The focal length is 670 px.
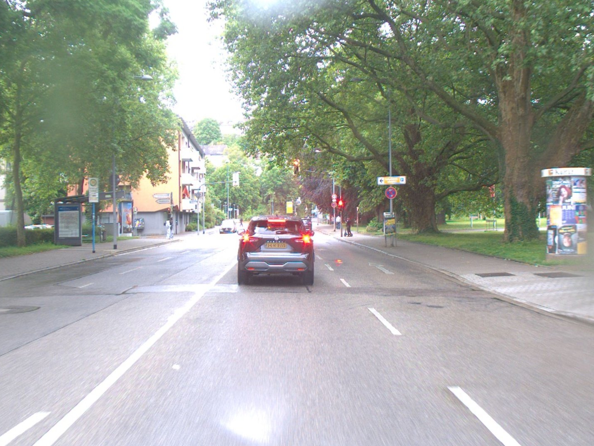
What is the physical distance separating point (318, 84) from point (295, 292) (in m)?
24.9

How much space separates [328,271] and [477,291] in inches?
230

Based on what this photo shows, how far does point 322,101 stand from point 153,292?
32825 millimetres

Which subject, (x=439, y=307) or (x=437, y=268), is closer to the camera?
(x=439, y=307)

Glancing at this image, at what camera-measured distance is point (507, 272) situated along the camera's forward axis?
1873 cm

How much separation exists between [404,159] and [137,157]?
726 inches

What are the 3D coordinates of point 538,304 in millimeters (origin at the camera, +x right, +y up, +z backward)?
(4651, -1498, -13018)

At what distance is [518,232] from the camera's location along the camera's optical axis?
28365 mm

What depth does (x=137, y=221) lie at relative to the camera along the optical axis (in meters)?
70.4

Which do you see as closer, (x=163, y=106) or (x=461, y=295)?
(x=461, y=295)

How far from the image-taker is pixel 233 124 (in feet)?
152

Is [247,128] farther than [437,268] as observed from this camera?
Yes

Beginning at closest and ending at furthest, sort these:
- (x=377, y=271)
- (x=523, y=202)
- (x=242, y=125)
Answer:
1. (x=377, y=271)
2. (x=523, y=202)
3. (x=242, y=125)

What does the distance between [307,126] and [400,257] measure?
22101 mm

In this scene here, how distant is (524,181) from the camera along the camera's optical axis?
92.1 ft

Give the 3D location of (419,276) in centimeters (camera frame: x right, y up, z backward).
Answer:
(347, -145, -1910)

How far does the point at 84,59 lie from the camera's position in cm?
2551

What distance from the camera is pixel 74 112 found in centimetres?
3588

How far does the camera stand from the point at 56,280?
19201 mm

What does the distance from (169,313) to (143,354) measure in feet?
11.2

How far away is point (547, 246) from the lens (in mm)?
26119

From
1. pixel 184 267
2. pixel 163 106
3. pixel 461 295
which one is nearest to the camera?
pixel 461 295

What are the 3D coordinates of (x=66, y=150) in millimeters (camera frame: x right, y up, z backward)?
(-14157, 4277, -41359)
